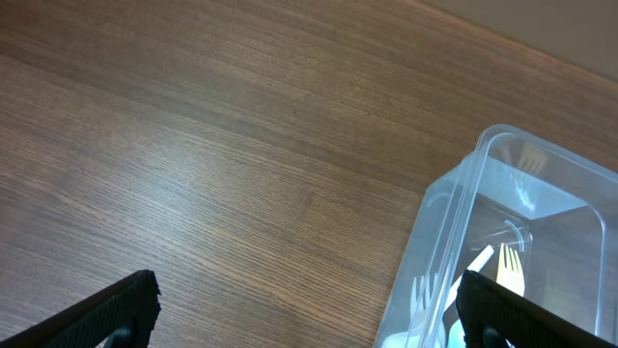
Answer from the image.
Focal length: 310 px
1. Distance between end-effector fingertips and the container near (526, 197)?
~259 mm
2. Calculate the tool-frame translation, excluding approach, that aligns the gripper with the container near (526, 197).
right by 190 mm / down by 65 mm
